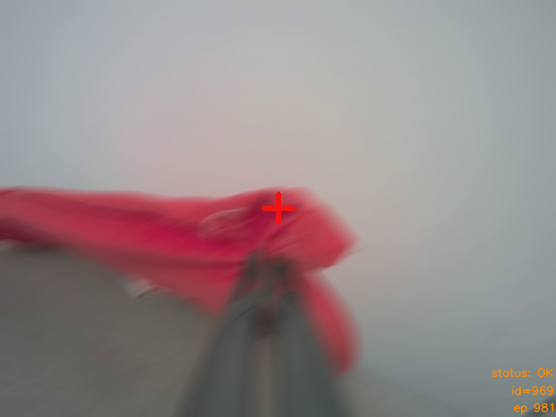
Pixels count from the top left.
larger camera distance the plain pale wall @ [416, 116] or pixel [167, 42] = Pixel [167, 42].
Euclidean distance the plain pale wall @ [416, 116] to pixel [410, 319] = 0.249 metres.
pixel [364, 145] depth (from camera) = 0.281 metres.
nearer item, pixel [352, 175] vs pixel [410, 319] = Pixel [352, 175].
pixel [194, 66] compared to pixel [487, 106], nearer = Pixel [487, 106].
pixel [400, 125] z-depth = 0.260 metres.
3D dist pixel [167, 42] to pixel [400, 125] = 0.254 metres.
